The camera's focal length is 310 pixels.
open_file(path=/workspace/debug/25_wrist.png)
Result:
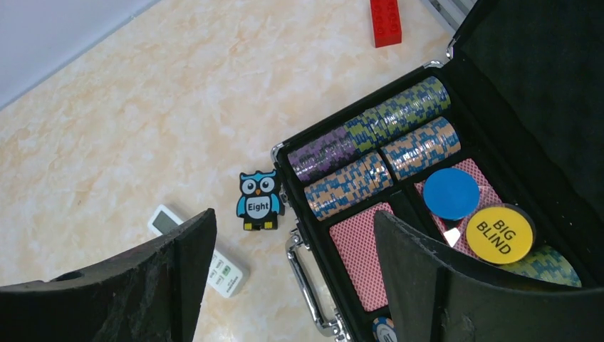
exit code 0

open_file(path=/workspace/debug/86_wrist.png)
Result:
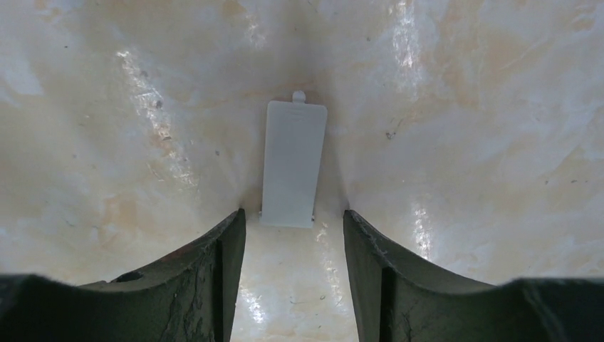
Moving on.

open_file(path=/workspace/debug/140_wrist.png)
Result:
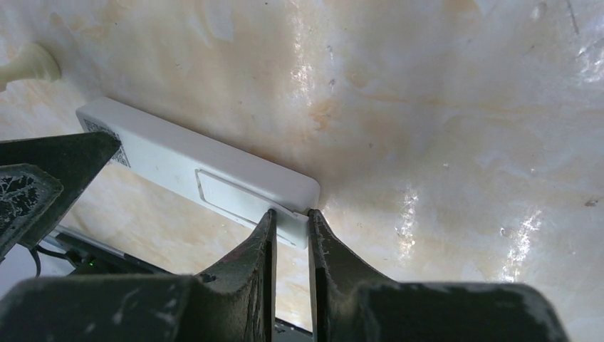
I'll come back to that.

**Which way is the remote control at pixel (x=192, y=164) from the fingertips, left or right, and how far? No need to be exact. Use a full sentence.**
Measured left/right from the fingertips, the remote control at pixel (x=192, y=164) sits 5 centimeters left.

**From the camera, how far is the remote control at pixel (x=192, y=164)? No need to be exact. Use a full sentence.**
By my estimate, the remote control at pixel (x=192, y=164) is 15 centimeters from the camera.

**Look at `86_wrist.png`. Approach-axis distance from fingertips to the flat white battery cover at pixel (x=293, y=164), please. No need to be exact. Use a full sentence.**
Ignoring sideways offset, the flat white battery cover at pixel (x=293, y=164) is ahead of the fingertips along the gripper's axis by 1 centimeter.

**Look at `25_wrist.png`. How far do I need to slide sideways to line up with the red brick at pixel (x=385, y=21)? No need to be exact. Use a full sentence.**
The lateral offset of the red brick at pixel (x=385, y=21) from the gripper fingertips is 11 centimeters right.

